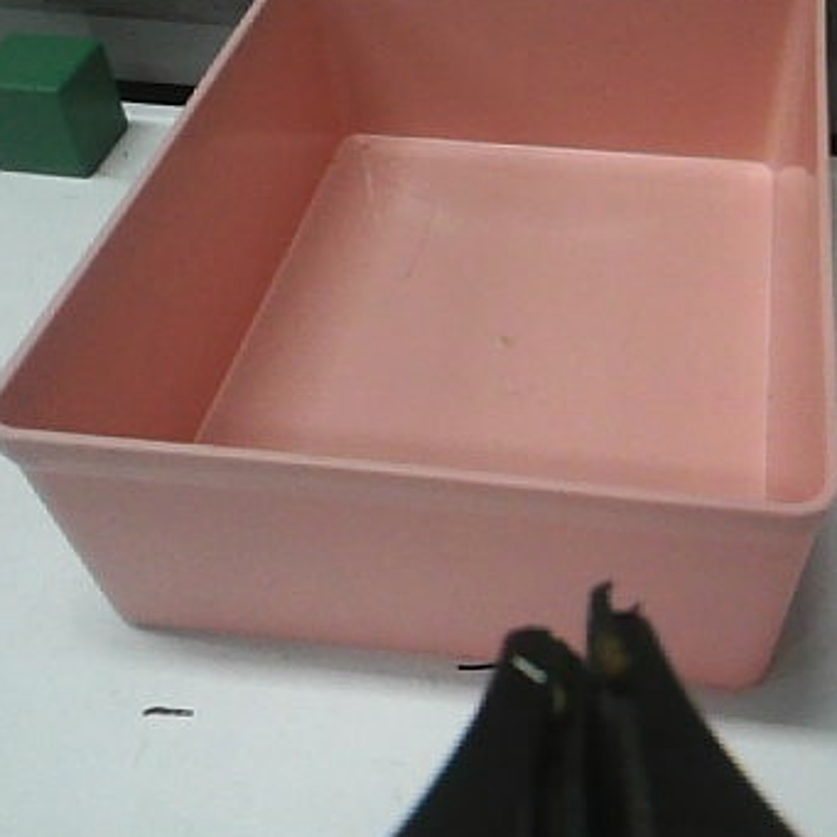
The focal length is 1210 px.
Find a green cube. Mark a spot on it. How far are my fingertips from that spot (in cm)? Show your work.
Where the fingertips would meet: pixel (590, 718), depth ≈ 11.7 cm
Green cube: pixel (45, 96), depth ≈ 56.4 cm
Forward = object depth - fingertip depth = 56.4 - 11.7 = 44.7 cm
Right of the fingertips ≈ -24.1 cm
Down from the fingertips ≈ -16.6 cm
Straight-line distance = sqrt(forward^2 + right^2 + down^2) = sqrt(44.7^2 + (-24.1)^2 + (-16.6)^2) = 53.4 cm
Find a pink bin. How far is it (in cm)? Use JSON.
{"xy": [445, 339], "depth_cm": 50.5}
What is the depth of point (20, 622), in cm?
41.0
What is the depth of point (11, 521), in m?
0.442
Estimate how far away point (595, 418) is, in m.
0.473
